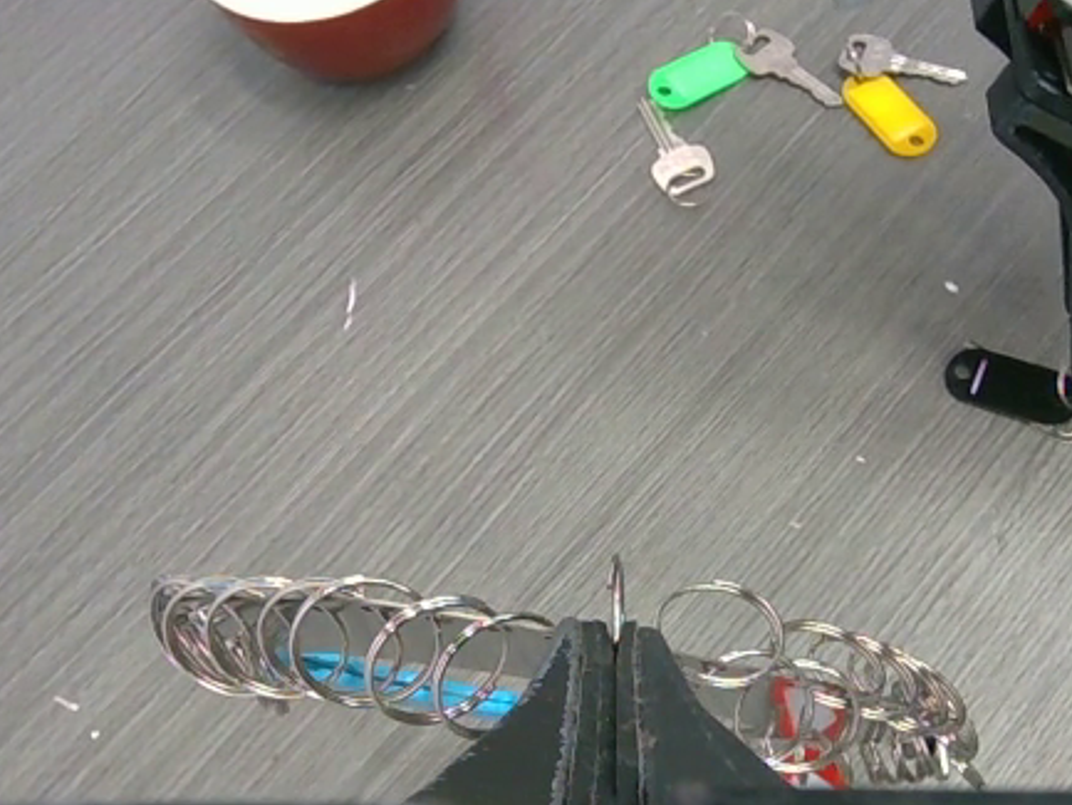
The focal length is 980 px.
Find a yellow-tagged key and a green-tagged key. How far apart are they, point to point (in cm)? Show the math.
Yellow-tagged key: pixel (882, 105), depth ≈ 39.9 cm
Green-tagged key: pixel (711, 68), depth ≈ 41.2 cm
Offset in the image plane ≈ 7.3 cm
Depth offset = 41.2 - 39.9 = 1.3 cm
Straight-line distance = sqrt(offset in the image plane^2 + depth offset^2) = sqrt(7.3^2 + 1.3^2) = 7.4 cm
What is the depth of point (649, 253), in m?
0.391
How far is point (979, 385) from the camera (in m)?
0.354
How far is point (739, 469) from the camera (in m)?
0.357
